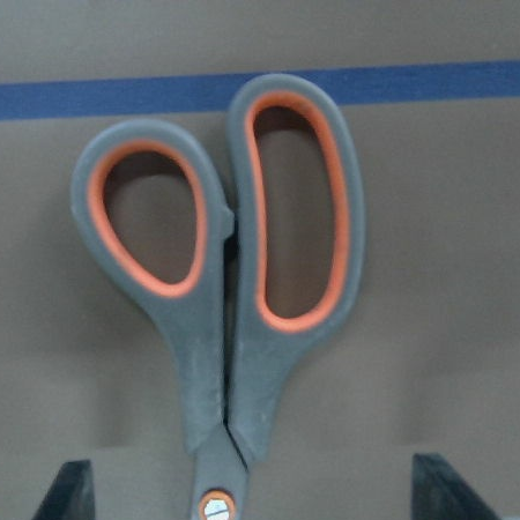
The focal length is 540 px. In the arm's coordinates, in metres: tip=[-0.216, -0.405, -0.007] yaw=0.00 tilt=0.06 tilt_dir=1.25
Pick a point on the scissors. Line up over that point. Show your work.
Scissors: at (228, 418)
Spot straight below the gripper: (249, 472)
Offset right in the image ≈ -0.006 m
Offset up in the image ≈ 0.019 m
Image right, in the arm's axes = (cos(yaw), sin(yaw)) = (cos(0.00), sin(0.00)) = (1.000, 0.000)
Image up, in the arm's axes = (-sin(yaw), cos(yaw)) = (0.000, 1.000)
Move = offset right · image right + offset up · image up = -0.006 · (1.000, 0.000) + 0.019 · (0.000, 1.000) = (-0.006, 0.019) m
New position = tip + move = (-0.216, -0.405) + (-0.006, 0.019) = (-0.222, -0.386) m
Distance to move = √((-0.006)² + 0.019²) = 0.01992 m
Lined up before moving (within 0.02 m)? 0.01992 < 0.02, so yes
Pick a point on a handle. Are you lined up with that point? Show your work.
Handle: at (272, 341)
Spot straight below the gripper: (249, 472)
Offset right in the image ≈ 0.006 m
Offset up in the image ≈ 0.041 m
Image right, in the arm's axes = (cos(yaw), sin(yaw)) = (cos(0.00), sin(0.00)) = (1.000, 0.000)
Image up, in the arm's axes = (-sin(yaw), cos(yaw)) = (0.000, 1.000)
Move = offset right · image right + offset up · image up = 0.006 · (1.000, 0.000) + 0.041 · (0.000, 1.000) = (0.006, 0.041) m
New position = tip + move = (-0.216, -0.405) + (0.006, 0.041) = (-0.210, -0.364) m
Distance to move = √(0.006² + 0.041²) = 0.041 m
Lined up (within 0.02 m)? 0.041 ≥ 0.02, so no
